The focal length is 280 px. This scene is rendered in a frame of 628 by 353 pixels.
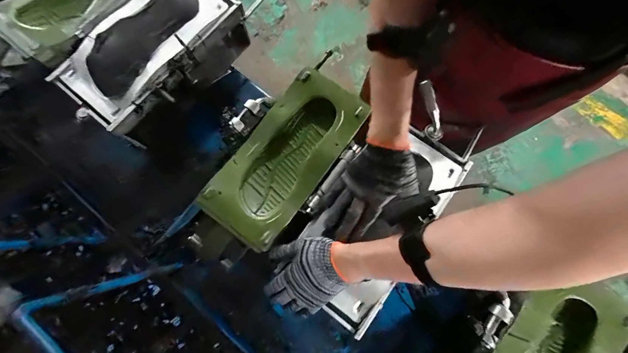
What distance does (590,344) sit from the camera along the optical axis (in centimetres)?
50.6

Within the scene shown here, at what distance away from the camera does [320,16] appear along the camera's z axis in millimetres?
1617

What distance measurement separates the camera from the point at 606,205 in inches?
8.57

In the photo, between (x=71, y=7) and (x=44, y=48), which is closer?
(x=44, y=48)

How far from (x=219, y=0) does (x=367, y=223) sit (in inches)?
22.33

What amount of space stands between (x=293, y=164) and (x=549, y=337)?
577mm

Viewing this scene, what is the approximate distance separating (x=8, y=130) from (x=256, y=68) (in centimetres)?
103.6

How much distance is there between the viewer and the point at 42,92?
785 mm

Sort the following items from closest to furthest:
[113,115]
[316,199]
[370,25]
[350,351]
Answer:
[316,199] < [113,115] < [350,351] < [370,25]

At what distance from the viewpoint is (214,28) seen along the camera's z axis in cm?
60.7

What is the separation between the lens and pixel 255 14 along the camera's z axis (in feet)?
4.975

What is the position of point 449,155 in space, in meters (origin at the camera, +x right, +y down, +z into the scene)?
(0.272, -0.042, 0.555)

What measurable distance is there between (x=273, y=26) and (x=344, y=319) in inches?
61.35

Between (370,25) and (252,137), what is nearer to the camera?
(252,137)

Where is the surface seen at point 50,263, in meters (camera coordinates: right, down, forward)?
(-1.332, 0.443, 1.404)

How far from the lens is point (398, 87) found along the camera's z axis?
426 millimetres

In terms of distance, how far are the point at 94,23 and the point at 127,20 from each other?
6.6 centimetres

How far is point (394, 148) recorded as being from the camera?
0.447 metres

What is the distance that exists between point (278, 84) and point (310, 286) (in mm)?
1322

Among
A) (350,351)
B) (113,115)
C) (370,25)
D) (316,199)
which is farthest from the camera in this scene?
(370,25)

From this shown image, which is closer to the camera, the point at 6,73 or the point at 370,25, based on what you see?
the point at 6,73

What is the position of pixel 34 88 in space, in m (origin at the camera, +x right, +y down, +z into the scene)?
(-0.773, -0.243, 0.766)

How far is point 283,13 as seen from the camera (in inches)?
62.29
